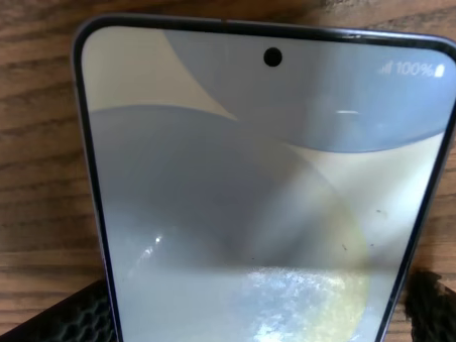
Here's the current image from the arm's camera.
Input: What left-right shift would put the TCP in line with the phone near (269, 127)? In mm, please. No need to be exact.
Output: 4 millimeters to the right
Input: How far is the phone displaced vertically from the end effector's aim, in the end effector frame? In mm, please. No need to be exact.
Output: 52 millimeters up
